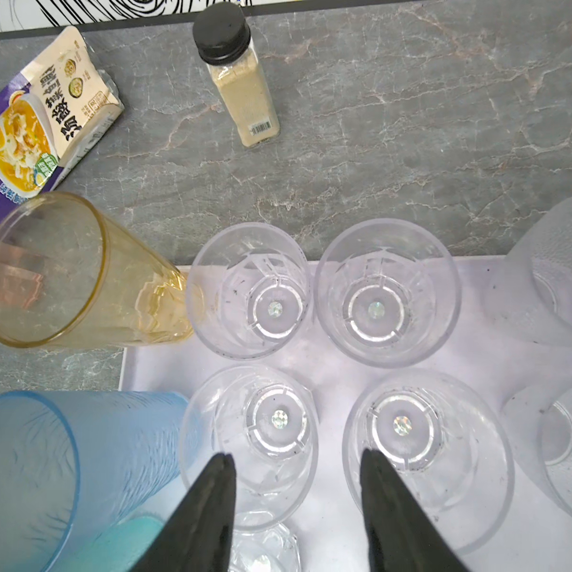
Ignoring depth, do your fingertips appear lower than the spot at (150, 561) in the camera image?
No.
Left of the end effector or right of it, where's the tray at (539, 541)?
Right.
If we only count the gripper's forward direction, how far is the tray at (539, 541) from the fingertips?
Roughly 5.8 cm.
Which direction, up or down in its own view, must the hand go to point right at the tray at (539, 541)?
Down.
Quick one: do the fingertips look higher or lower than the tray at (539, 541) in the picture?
Higher.
